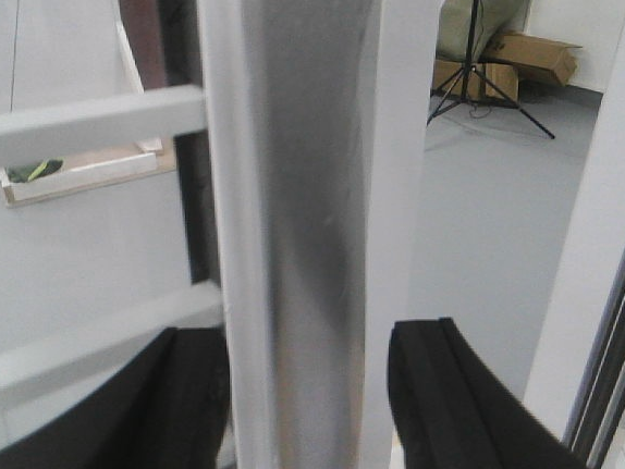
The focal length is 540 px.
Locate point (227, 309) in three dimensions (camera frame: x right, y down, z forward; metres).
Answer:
(-0.031, 0.027, 0.192)

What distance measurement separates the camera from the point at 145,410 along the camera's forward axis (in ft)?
0.283

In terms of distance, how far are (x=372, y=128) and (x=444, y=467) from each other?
0.386ft

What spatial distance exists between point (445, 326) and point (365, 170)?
8.1 centimetres

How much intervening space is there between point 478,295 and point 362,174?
4.967 ft

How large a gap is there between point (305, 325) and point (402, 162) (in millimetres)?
76

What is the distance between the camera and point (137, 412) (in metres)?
0.084

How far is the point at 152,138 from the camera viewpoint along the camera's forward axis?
171mm

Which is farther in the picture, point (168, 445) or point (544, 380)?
point (544, 380)

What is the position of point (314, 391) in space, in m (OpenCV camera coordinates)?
(0.000, 0.057, 0.196)

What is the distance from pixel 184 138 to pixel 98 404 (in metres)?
0.122

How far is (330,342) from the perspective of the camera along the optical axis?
0.188m

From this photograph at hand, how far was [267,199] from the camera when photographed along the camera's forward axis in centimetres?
16.1

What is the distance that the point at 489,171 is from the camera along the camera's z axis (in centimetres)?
233.7

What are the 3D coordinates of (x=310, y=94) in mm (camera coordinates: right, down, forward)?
(-1, -39, 149)

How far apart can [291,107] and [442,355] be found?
0.272ft

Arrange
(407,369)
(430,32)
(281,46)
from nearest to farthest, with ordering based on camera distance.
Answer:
(407,369) < (281,46) < (430,32)

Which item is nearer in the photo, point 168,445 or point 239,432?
point 168,445

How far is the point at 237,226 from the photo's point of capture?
16.8cm

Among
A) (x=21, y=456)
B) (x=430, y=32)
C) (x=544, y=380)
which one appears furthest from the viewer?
(x=544, y=380)

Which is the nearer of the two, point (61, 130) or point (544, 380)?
point (61, 130)

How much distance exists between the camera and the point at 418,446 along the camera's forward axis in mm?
87

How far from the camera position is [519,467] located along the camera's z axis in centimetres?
7.3
